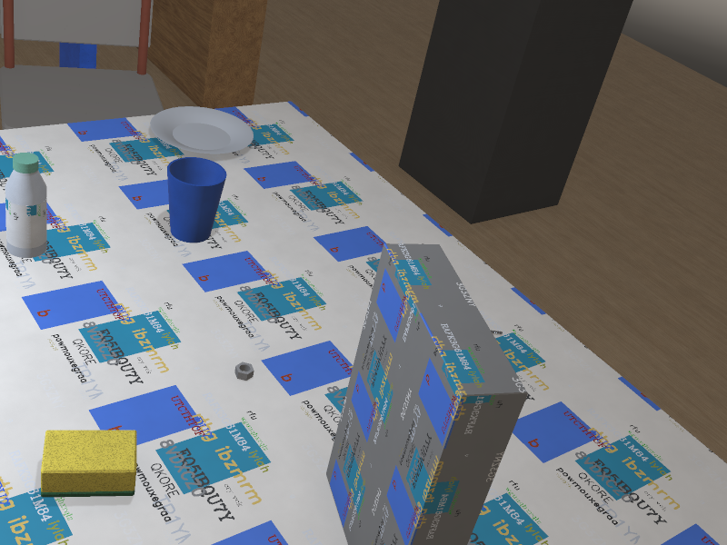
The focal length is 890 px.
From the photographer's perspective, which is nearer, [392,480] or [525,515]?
[392,480]

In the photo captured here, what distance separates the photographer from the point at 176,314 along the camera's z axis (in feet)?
3.665

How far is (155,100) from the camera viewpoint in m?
2.629

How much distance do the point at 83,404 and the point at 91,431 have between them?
0.280 ft

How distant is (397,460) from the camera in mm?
753

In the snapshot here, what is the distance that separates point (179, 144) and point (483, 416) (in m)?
0.945

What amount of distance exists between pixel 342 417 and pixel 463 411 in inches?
10.64

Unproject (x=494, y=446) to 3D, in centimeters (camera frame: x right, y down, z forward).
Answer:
(10.0, 13.2, 68.0)

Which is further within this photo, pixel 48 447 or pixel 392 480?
pixel 48 447

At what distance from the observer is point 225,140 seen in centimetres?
152.0

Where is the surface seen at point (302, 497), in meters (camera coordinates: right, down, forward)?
(-0.063, 0.230, 0.915)

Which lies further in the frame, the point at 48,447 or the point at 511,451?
the point at 511,451

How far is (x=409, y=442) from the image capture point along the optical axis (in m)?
0.729

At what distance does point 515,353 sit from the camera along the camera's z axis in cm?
119.1

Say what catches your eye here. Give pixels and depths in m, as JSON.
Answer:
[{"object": "sponge", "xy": [89, 463], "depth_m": 0.850}, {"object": "box", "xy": [421, 408], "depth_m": 0.706}, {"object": "plate", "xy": [202, 130], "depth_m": 1.533}, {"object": "nut", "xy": [243, 371], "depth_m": 1.056}]

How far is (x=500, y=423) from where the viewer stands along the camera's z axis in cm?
66.6

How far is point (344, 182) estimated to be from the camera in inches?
58.68

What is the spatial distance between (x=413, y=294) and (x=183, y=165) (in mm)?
619
